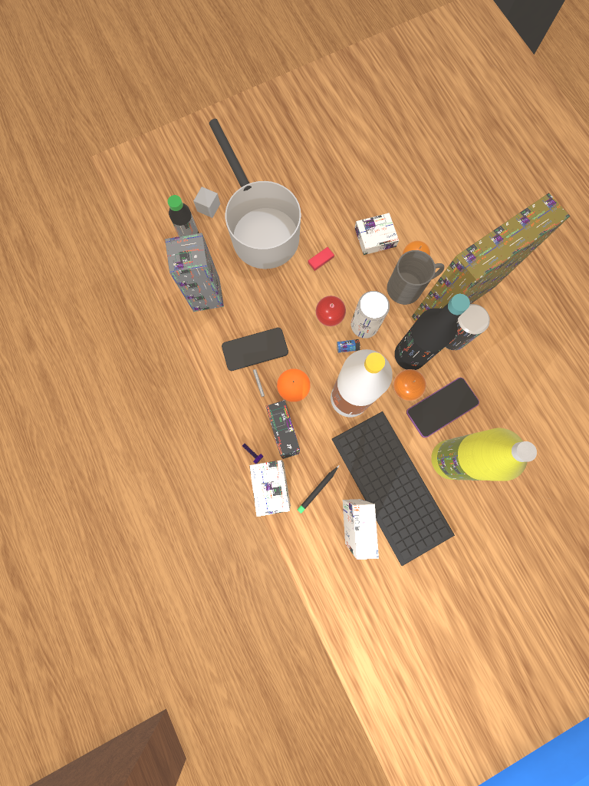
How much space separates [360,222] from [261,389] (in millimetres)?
467

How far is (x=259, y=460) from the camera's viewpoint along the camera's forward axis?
934 millimetres

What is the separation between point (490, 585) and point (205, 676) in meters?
1.212

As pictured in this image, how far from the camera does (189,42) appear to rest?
2.139 metres

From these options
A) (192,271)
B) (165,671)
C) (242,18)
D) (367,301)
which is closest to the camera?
(192,271)

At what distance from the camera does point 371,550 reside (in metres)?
0.736

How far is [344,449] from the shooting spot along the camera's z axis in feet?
3.030

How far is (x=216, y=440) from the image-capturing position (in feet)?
5.749

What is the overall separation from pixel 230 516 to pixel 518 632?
43.05 inches

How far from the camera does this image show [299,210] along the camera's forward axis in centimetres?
94.8

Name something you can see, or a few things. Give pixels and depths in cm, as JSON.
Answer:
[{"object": "phone", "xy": [255, 348], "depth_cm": 97.7}]

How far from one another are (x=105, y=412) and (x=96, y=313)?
44.6 cm

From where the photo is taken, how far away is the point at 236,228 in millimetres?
1041

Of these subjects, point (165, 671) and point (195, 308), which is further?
point (165, 671)

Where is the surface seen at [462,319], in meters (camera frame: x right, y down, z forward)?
(0.346, -0.151, 0.870)

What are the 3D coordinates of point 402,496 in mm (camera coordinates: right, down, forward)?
(231, 221, 907)

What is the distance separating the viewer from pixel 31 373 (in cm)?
180.7

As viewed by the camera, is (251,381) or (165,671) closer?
(251,381)
